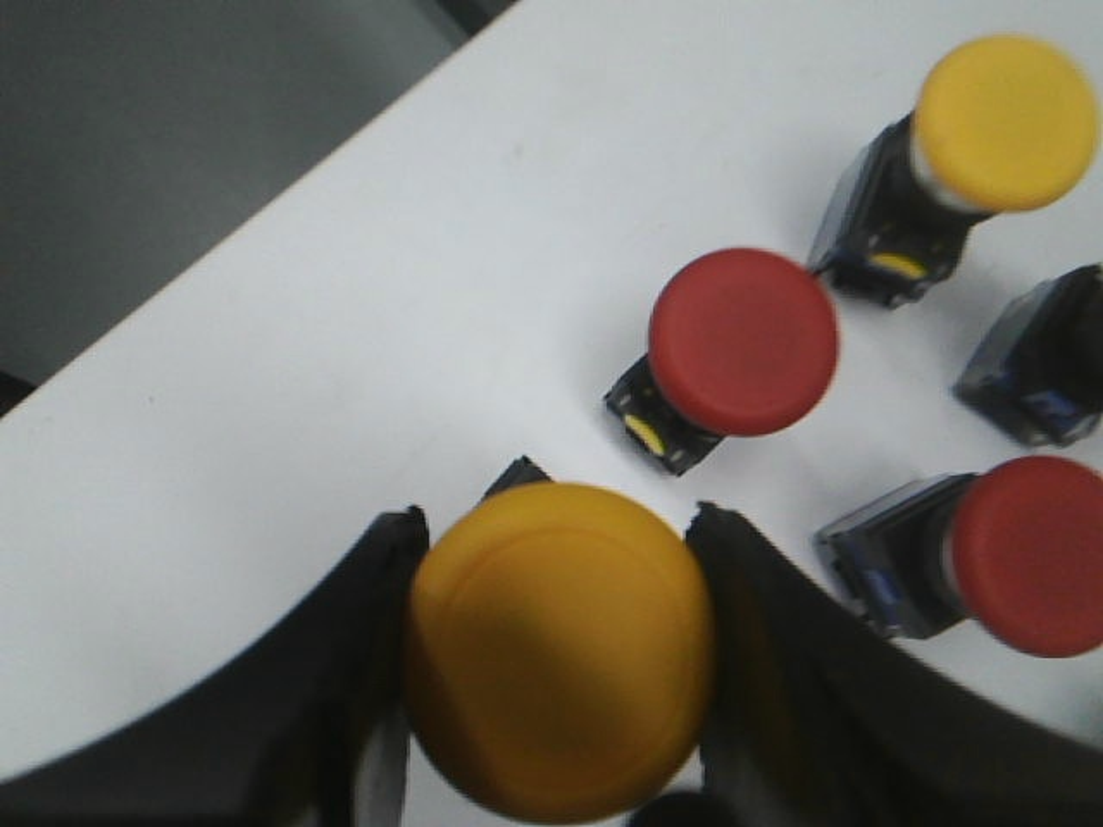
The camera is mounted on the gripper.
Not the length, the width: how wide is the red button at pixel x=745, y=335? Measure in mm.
37 mm
